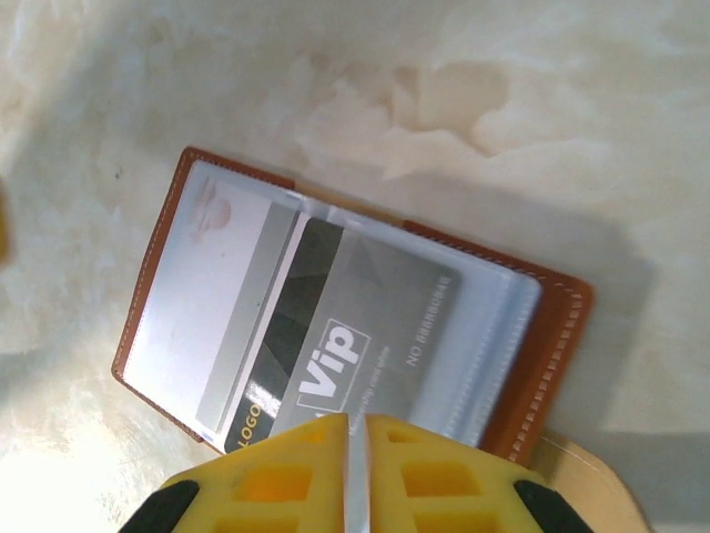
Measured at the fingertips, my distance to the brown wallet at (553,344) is 58 millimetres.
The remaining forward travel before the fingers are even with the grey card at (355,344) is 41 millimetres.
